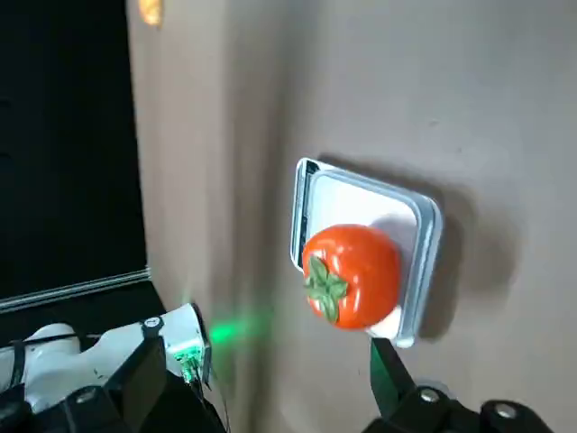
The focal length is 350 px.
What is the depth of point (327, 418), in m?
0.489
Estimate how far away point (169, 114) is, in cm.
92.2
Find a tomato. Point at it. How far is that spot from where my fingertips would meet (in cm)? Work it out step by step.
Where the fingertips would meet: pixel (270, 340), depth ≈ 15.6 cm
Tomato: pixel (352, 262), depth ≈ 25.9 cm
Ahead = object depth − fingertip depth = 25.9 − 15.6 = 10.3 cm
Right of the fingertips ≈ 5.5 cm
Down from the fingertips ≈ -2.2 cm
Total distance = √(ahead² + right² + down²) = √(10.3² + 5.5² + (-2.2)²) = 11.9 cm
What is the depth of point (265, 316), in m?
0.609
